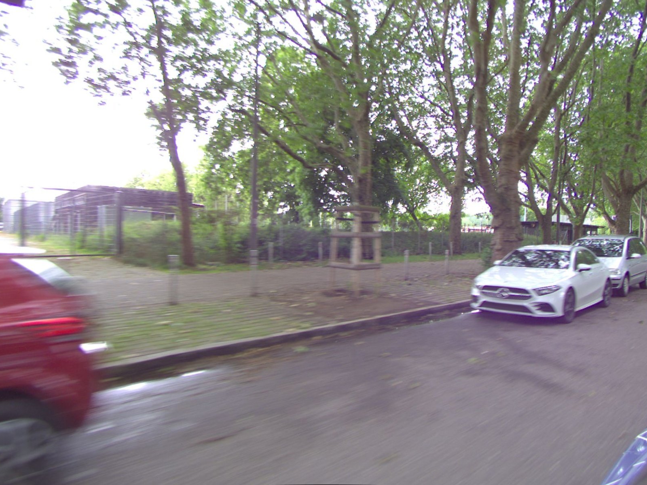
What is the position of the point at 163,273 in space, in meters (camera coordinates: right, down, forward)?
(-4.72, 0.87, 11.84)

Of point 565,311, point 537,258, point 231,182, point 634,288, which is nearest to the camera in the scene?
point 565,311

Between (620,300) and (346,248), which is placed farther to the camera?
(346,248)

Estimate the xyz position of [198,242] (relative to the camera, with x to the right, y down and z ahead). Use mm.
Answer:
(-5221, -12, 16820)

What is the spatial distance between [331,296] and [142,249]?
958 centimetres

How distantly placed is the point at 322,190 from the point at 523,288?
67.2 ft

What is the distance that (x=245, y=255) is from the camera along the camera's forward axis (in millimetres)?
17139

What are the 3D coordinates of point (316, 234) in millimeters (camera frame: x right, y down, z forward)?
(-396, -407, 21492)

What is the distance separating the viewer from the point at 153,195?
3486cm

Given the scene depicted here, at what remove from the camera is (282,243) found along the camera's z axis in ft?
56.8

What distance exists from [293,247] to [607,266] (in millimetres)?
11686

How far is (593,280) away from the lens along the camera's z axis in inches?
324

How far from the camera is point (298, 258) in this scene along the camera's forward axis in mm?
17604

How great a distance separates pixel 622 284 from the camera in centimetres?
1086

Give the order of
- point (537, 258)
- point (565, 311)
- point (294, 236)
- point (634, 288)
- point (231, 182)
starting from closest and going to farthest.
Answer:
point (565, 311) < point (537, 258) < point (634, 288) < point (294, 236) < point (231, 182)

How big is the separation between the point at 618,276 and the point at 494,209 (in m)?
4.03

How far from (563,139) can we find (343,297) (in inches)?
1294

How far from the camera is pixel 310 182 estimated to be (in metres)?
26.9

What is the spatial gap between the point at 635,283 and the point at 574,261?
533 centimetres

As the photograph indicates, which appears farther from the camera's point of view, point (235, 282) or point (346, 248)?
point (346, 248)

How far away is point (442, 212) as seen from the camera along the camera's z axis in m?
52.5

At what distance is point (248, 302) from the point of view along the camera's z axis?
26.8 feet
